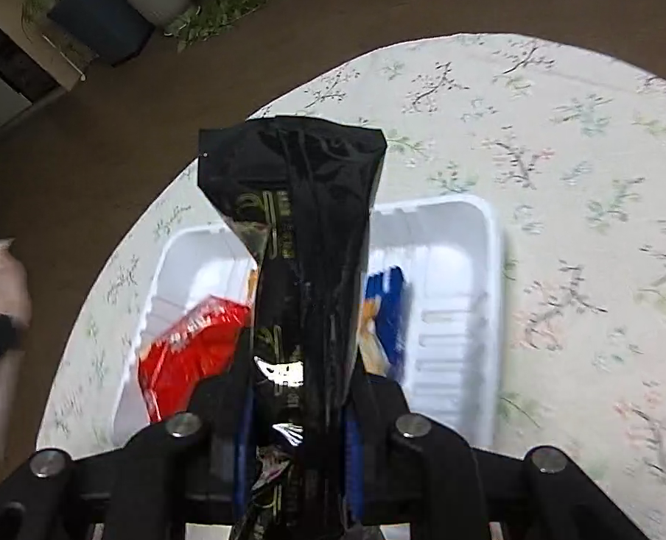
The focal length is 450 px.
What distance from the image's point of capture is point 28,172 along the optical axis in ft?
7.191

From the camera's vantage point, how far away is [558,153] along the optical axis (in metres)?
0.275

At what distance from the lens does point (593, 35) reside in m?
0.870

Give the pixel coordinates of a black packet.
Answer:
(300, 349)

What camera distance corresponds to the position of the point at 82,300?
1.381 meters

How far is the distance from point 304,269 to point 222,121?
1458mm

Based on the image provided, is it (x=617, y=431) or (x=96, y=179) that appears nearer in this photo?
(x=617, y=431)

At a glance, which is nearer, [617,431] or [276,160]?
[276,160]

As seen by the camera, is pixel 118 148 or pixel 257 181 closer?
pixel 257 181

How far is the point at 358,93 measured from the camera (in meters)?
0.388

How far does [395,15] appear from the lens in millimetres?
1250

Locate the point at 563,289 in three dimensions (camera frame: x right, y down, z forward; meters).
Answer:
(0.135, 0.014, 0.239)

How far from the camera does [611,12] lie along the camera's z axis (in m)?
0.867

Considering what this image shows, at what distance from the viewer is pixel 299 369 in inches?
3.72

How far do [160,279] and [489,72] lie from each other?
0.323m

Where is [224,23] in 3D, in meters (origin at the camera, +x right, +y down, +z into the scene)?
(-0.467, -1.083, 1.733)

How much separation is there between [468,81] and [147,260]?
0.339 m

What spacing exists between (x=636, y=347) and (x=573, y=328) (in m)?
0.040
